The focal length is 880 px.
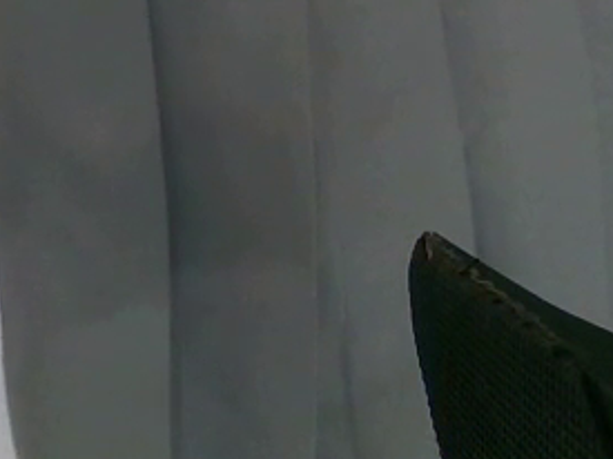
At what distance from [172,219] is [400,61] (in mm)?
91

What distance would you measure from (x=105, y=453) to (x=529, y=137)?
181 millimetres

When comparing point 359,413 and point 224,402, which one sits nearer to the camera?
point 224,402

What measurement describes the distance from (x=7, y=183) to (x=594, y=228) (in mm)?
217

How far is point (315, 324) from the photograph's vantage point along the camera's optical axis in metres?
0.302

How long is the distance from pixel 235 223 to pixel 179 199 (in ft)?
0.071

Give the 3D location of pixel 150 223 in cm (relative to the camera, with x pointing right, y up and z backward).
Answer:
(-4.9, 0.2, -27.0)

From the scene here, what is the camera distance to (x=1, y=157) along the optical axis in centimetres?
24.8

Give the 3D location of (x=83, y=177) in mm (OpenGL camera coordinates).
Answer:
(-67, 16, -258)

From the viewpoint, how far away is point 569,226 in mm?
340

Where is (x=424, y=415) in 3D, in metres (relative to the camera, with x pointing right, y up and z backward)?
(0.043, -0.069, -0.346)

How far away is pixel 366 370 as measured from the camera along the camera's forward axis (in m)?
0.330

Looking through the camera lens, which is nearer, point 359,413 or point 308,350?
point 308,350

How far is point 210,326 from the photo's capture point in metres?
0.297

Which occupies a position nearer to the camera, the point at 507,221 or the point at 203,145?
the point at 203,145

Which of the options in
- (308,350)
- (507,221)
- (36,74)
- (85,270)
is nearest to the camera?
(36,74)

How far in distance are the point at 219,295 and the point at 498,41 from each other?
0.127 meters

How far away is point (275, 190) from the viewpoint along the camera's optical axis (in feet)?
0.929

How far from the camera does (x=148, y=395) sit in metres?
0.278

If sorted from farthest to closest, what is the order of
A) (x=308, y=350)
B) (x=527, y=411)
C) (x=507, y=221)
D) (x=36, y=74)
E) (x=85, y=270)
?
(x=507, y=221) > (x=308, y=350) > (x=85, y=270) > (x=36, y=74) > (x=527, y=411)

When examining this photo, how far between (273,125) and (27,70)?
79mm

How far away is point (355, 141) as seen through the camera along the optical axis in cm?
29.4

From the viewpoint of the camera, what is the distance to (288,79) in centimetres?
27.6
